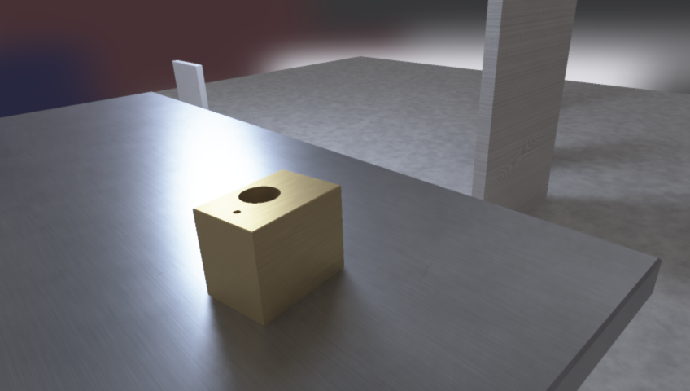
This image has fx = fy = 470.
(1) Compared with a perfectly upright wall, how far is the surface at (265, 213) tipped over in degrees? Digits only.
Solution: 90
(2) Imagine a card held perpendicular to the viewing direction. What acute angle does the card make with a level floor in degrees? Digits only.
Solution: 66
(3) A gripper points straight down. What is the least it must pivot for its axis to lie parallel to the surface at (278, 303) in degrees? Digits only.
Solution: 0
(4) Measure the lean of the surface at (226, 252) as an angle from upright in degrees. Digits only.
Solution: 0
